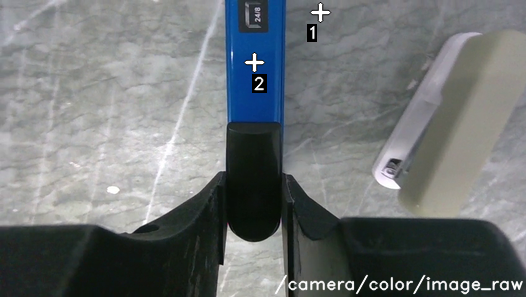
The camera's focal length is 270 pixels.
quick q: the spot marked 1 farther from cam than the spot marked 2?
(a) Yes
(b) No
a
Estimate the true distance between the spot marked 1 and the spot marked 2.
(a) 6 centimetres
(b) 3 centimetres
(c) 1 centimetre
a
